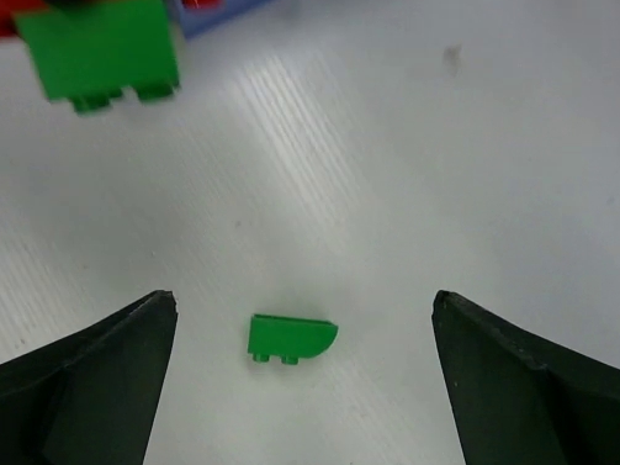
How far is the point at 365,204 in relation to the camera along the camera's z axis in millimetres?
302

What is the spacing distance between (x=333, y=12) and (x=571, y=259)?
0.724 feet

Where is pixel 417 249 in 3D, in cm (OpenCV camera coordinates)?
(6.6, 1.1, 30.2)

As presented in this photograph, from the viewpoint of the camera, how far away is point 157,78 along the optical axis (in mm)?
108

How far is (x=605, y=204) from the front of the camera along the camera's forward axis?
320mm

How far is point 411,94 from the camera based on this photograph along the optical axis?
313mm

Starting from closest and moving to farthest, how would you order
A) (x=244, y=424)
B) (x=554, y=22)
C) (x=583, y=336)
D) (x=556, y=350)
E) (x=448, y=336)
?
(x=556, y=350), (x=448, y=336), (x=244, y=424), (x=583, y=336), (x=554, y=22)

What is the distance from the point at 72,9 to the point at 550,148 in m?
0.302

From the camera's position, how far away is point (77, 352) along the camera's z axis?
3.76 inches

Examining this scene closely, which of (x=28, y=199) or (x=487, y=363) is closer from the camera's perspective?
(x=487, y=363)

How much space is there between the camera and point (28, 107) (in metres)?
0.286

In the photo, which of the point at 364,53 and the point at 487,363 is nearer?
the point at 487,363

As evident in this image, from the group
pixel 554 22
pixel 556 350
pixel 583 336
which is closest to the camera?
pixel 556 350

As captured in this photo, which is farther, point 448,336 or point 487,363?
point 448,336

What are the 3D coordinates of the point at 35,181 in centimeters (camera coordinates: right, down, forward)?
(-16.2, -3.0, 28.1)

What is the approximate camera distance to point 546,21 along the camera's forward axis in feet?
1.080

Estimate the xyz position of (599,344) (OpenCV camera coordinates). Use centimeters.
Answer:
(18.4, 7.1, 30.9)

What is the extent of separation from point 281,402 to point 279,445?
24mm

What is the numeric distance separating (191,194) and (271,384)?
122mm

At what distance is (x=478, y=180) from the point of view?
312 millimetres

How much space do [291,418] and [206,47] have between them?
231 mm

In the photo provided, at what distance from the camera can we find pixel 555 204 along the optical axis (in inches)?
12.43

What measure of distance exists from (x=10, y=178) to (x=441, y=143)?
0.864 ft
